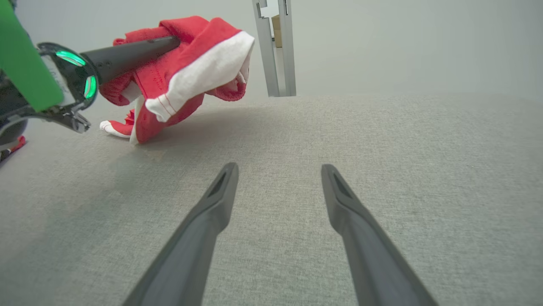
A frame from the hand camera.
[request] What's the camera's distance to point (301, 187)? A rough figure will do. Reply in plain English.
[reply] In camera coordinates, point (301, 187) has a depth of 20 centimetres.
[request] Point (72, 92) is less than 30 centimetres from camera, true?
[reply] Yes.
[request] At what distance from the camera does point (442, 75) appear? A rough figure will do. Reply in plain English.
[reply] Measured from the camera, point (442, 75) is 58 centimetres away.
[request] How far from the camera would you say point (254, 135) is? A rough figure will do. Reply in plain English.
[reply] The camera sees point (254, 135) at a depth of 28 centimetres.
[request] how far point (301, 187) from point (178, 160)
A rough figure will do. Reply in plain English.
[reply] A string stretched from point (301, 187) to point (178, 160) would measure 16 centimetres.
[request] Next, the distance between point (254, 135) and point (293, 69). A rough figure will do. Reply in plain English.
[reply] Taking depth into account, point (254, 135) and point (293, 69) are 44 centimetres apart.
